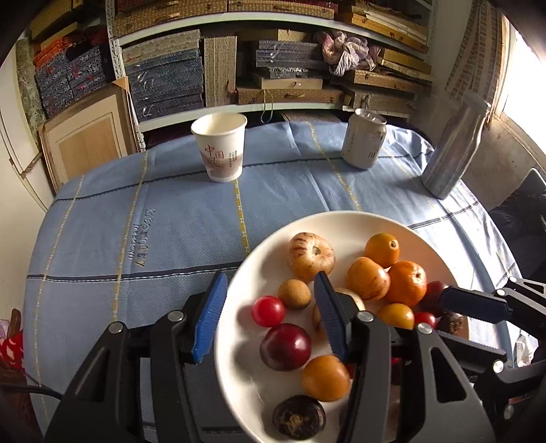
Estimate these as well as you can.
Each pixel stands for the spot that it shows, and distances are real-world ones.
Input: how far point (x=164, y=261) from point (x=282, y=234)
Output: 133 millimeters.
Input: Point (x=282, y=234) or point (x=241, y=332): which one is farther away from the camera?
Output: Point (x=282, y=234).
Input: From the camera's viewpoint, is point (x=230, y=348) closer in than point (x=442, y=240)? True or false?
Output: True.
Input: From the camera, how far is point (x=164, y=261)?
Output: 210 millimeters.
